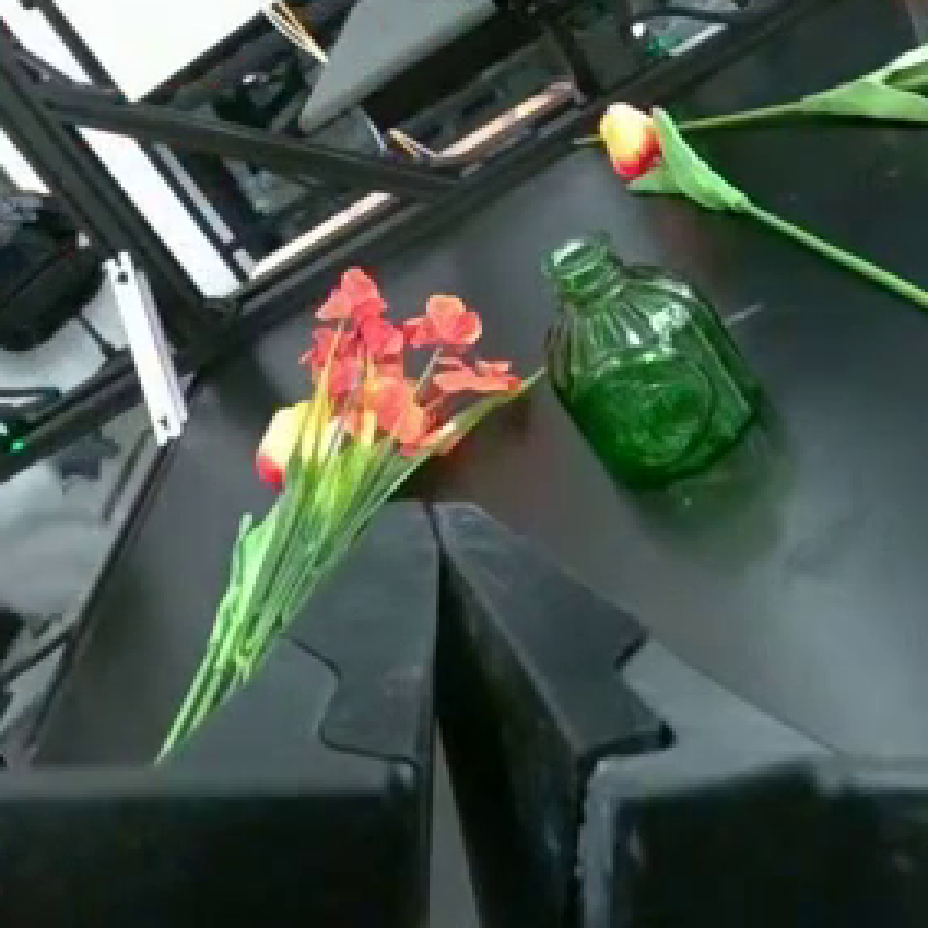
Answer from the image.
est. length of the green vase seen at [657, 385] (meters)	0.092
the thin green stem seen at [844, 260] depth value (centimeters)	41.8
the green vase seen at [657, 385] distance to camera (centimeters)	36.1
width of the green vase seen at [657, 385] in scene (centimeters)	6.1
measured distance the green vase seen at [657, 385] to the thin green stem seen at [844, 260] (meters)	0.117
